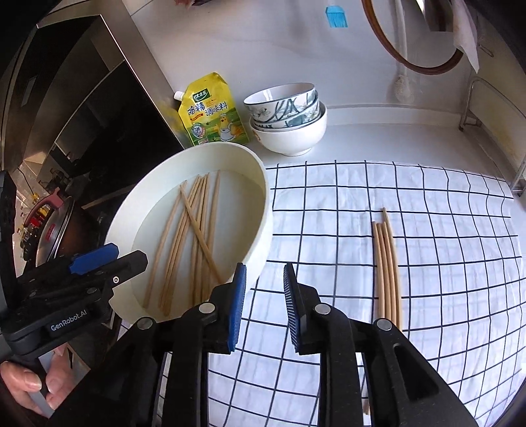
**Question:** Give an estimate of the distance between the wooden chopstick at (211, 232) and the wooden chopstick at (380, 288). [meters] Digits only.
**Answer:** 0.228

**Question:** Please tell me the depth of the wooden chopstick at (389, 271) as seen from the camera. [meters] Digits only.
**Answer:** 0.198

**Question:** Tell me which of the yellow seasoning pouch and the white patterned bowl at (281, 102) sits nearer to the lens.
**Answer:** white patterned bowl

